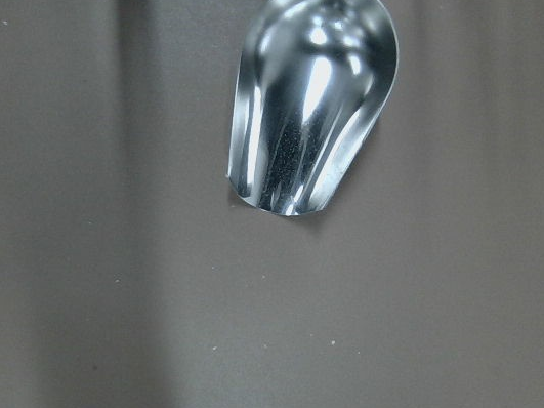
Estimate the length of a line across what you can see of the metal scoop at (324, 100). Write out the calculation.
True size ≈ 9.5 cm
Edge pixels: (236, 87), (381, 110)
Apparent size = √((381 − 236)² + (110 − 87)²) = 147 px
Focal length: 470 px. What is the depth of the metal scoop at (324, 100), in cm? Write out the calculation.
Distance from the camera = focal length × true size / apparent size = 470 × 9.5 / 147 = 30.4 cm
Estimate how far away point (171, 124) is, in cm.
32.4
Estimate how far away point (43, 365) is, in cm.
32.4
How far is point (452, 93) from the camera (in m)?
0.332
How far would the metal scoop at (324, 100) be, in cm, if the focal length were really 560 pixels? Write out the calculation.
Distance from the camera = focal length × true size / apparent size = 560 × 9.5 / 147 = 36.2 cm
